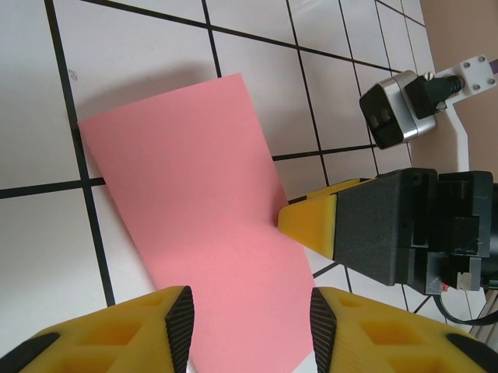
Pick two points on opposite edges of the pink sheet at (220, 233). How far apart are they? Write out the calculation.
Actual size: about 8.5 cm
Edges: (143, 262), (277, 213)
Apparent size = sqrt((277 - 143)^2 + (262 - 213)^2) = 143 px
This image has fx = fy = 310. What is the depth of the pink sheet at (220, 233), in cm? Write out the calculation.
Depth = focal length * actual size / apparent size = 310 * 8.5 / 143 = 18.4 cm
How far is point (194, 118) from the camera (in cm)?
17.4
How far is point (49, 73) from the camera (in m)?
0.149
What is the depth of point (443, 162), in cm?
18.6
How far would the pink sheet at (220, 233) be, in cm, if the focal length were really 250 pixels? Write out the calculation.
Depth = focal length * actual size / apparent size = 250 * 8.5 / 143 = 14.9 cm
